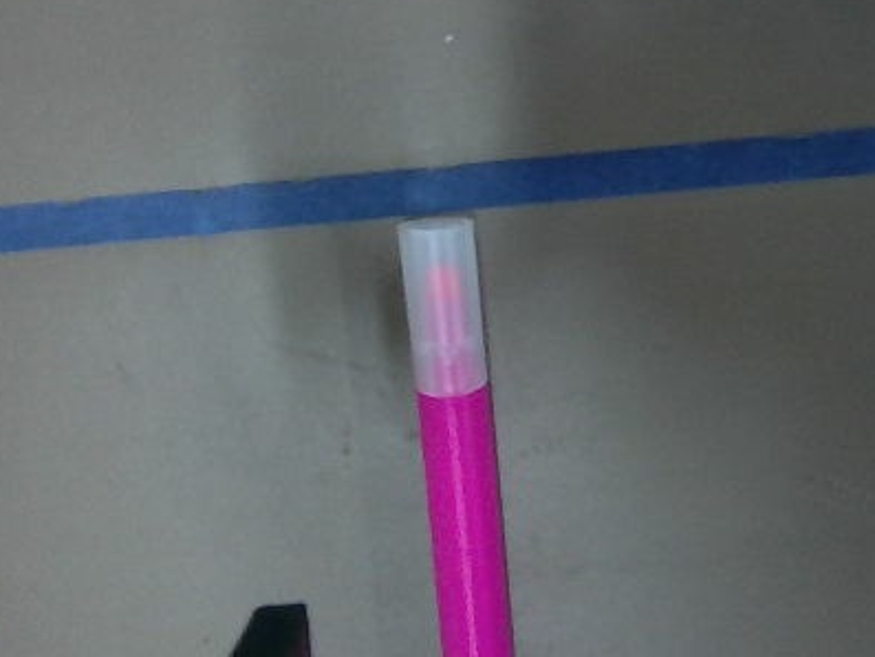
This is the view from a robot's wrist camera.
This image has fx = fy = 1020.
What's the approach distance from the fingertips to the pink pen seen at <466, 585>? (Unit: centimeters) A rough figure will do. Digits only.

6

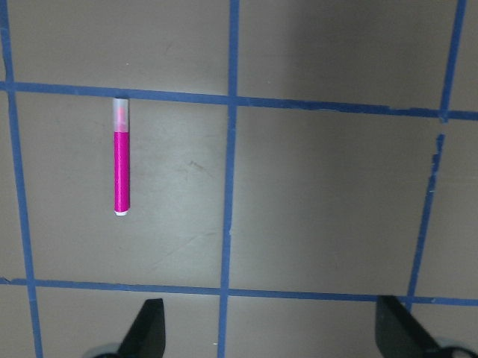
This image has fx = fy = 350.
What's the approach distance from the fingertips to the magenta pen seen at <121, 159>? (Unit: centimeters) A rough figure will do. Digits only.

24

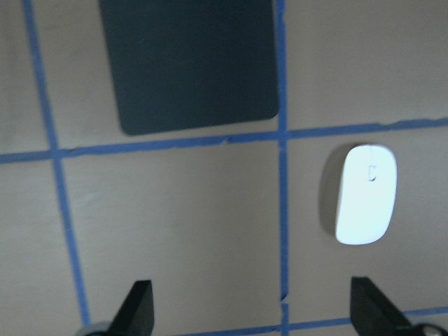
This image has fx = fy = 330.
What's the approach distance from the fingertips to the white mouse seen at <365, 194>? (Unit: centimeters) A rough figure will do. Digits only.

20

